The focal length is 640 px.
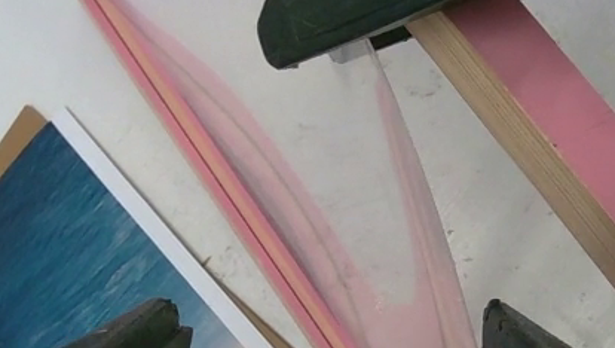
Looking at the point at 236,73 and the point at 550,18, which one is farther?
the point at 236,73

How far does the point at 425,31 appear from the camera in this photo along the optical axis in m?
0.152

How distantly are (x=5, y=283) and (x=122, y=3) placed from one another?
0.812 feet

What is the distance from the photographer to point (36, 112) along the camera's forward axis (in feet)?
1.809

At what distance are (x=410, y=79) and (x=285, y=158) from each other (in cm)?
10.6

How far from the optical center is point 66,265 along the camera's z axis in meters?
0.524

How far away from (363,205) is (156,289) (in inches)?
6.83

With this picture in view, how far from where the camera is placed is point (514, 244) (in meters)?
0.420

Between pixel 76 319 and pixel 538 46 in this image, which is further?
pixel 76 319

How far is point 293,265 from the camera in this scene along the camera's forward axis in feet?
1.528

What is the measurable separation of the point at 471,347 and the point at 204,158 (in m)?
0.241

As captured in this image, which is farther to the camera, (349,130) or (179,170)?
(179,170)

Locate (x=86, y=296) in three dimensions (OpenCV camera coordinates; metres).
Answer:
(-0.174, 0.098, 0.515)

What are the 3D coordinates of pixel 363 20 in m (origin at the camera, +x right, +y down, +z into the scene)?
(0.013, -0.034, 0.146)

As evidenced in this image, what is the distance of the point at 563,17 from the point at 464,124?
0.312 ft

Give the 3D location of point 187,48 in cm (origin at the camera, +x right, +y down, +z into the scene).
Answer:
(-9.1, -9.5, 51.5)

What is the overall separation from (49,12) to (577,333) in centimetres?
48.1

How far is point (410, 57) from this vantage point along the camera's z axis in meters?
0.457

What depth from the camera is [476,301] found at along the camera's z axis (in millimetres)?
424

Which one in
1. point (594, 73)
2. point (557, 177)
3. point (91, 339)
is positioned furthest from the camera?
point (594, 73)

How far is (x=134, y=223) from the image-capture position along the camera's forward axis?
1.668 feet

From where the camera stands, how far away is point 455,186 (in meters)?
0.437

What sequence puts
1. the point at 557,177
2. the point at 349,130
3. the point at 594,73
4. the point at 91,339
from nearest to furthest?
the point at 91,339 → the point at 557,177 → the point at 594,73 → the point at 349,130
